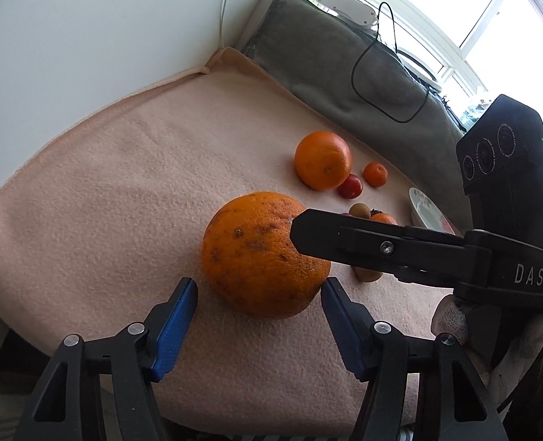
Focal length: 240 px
camera range to the surface at (371, 179): 346 mm
closer one (the surface at (184, 357), the surface at (170, 106)): The surface at (184, 357)
nearer the camera, the surface at (176, 192) or the surface at (204, 357): The surface at (204, 357)
the surface at (244, 338) distance from viewpoint: 121 mm
the surface at (170, 100) camera range: 226 mm
Distance (the surface at (184, 357), the surface at (204, 357)): 10 mm
